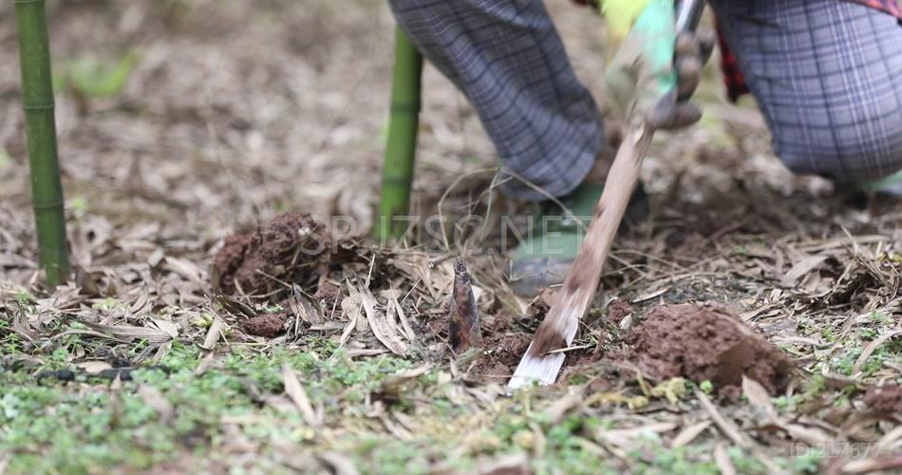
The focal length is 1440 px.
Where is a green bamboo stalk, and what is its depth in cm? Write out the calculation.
Location: (400, 140)
Opposite edges: (390, 238), (405, 35)
Size in pixels = √((405 − 390)² + (238 − 35)²) = 204 px
True size ≈ 26.0 cm
Distance = focal length × true size / size in pixels = 1440 × 26.0 / 204 = 183.5 cm
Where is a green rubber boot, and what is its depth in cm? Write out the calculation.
Location: (562, 237)
Opposite edges: (511, 279), (641, 183)
Size in pixels = √((641 − 511)² + (279 − 183)²) = 162 px
True size ≈ 20.1 cm
Distance = focal length × true size / size in pixels = 1440 × 20.1 / 162 = 178.7 cm
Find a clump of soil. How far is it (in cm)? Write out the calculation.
Location: (706, 349)
Opposite edges: (627, 335), (790, 368)
Size in pixels = √((790 − 627)² + (368 − 335)²) = 166 px
True size ≈ 16.1 cm
Distance = focal length × true size / size in pixels = 1440 × 16.1 / 166 = 139.7 cm
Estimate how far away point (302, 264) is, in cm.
165.9
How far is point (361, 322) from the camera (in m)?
1.546
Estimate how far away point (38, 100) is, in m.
1.671
